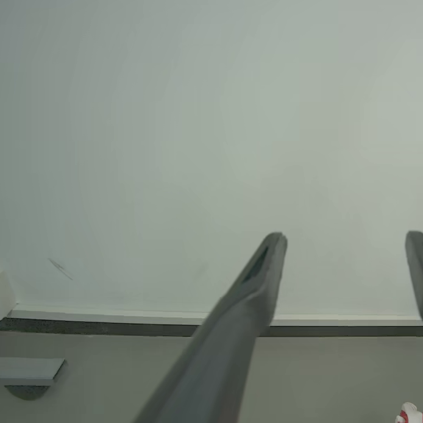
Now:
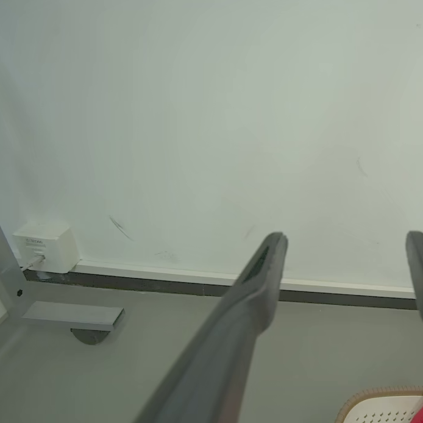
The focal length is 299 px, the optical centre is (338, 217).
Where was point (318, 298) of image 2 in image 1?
[281, 331]
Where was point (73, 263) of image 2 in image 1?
[8, 308]
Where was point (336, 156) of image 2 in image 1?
[294, 191]
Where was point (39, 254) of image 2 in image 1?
out of view
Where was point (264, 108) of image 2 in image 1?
[217, 144]
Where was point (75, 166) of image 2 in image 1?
[8, 205]
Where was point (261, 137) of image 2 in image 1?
[214, 173]
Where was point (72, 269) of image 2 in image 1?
[8, 314]
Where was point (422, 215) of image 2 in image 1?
[384, 245]
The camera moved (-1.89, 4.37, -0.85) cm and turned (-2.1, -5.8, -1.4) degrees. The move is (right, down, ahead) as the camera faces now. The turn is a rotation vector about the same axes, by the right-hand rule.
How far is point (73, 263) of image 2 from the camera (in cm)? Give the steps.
In image 1: (8, 308)
Lens distortion: too large to triangulate
Depth by eye ≈ 62.5 cm
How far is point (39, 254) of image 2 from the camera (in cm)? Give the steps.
In image 1: out of view, so can't triangulate
Depth by eye ≈ 57.8 cm
